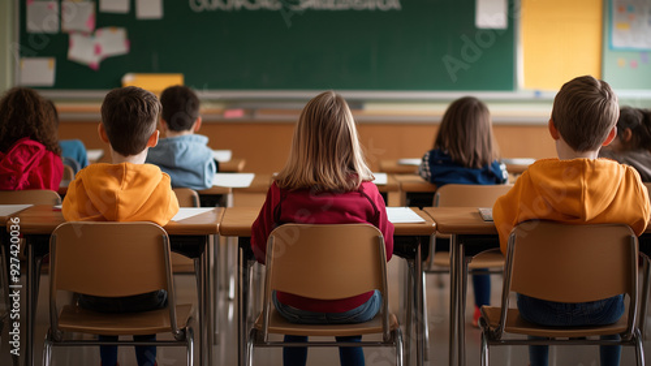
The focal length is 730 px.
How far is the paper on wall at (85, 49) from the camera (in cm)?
591.0
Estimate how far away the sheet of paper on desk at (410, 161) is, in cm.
461.7
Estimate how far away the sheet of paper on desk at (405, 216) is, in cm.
246.9
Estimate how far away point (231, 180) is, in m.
3.60
